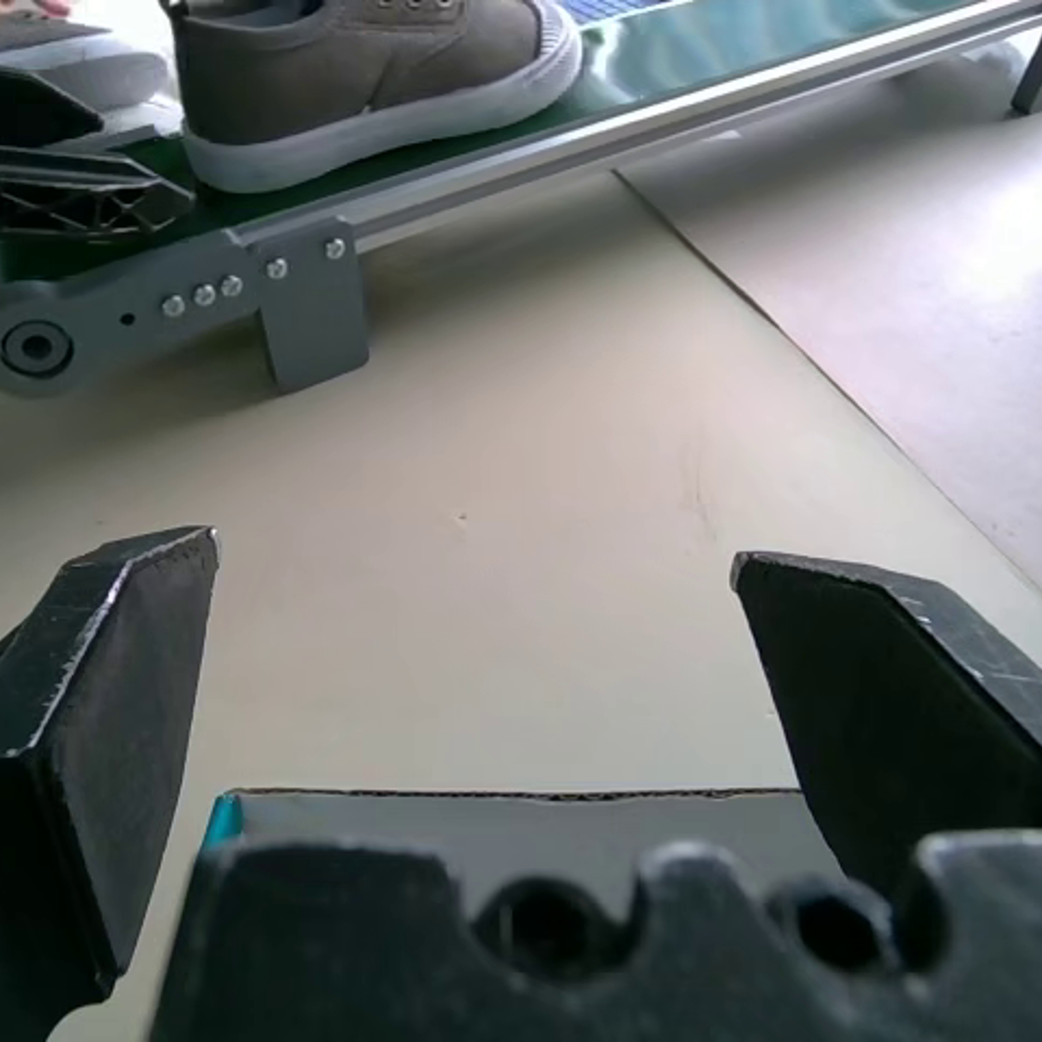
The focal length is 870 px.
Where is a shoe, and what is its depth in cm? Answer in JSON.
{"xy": [298, 92], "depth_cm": 26.6}
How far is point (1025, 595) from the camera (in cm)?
26.4
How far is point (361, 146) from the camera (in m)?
0.286
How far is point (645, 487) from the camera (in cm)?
30.5
